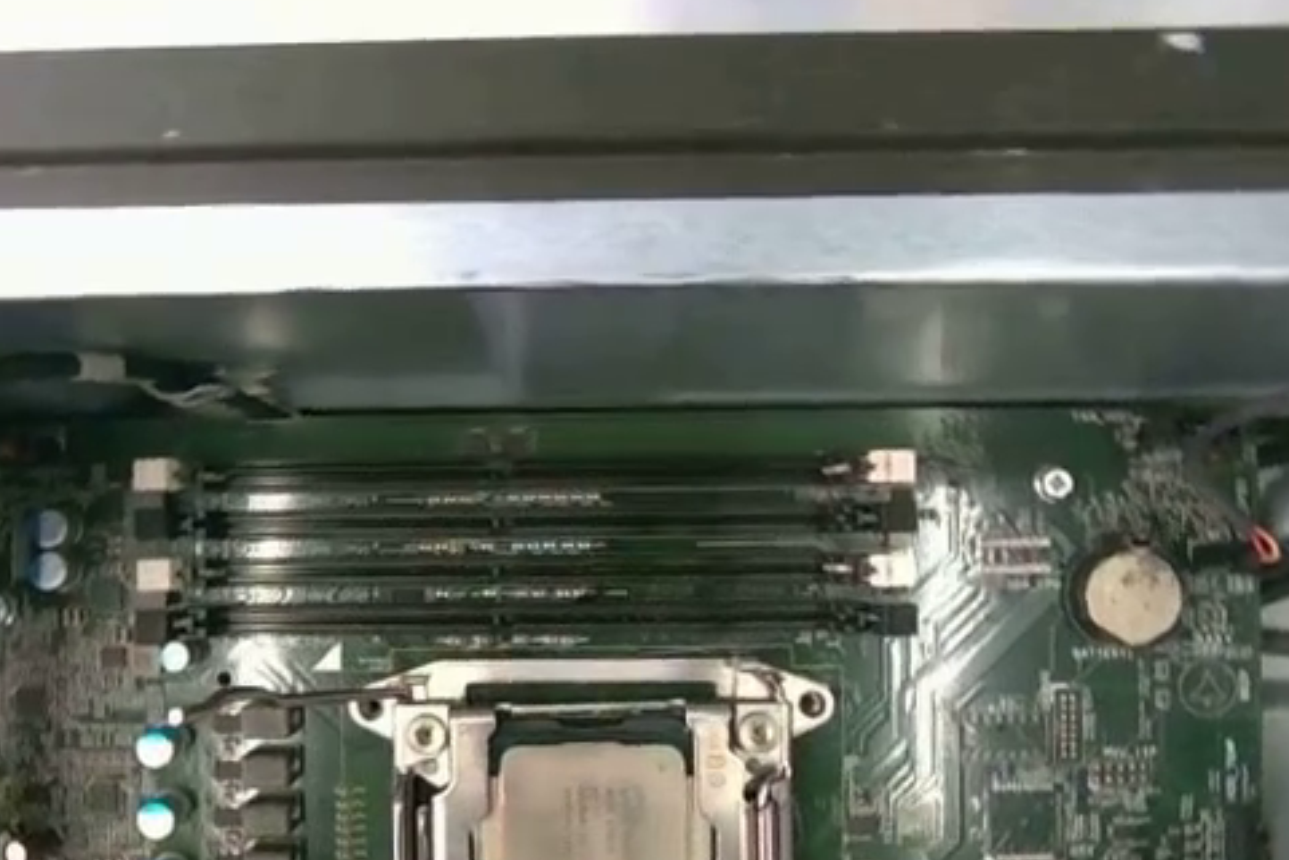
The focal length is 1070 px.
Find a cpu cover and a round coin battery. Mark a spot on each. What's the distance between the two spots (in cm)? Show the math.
Cpu cover: pixel (435, 813), depth ≈ 22.2 cm
Round coin battery: pixel (1126, 588), depth ≈ 21.9 cm
Gap across the image ≈ 15.1 cm
Depth gap = 22.2 - 21.9 = 0.3 cm
Total distance = sqrt(gap across the image^2 + depth gap^2) = sqrt(15.1^2 + 0.3^2) = 15.1 cm
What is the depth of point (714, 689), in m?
0.225
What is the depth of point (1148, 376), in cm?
19.2
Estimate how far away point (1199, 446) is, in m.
0.223
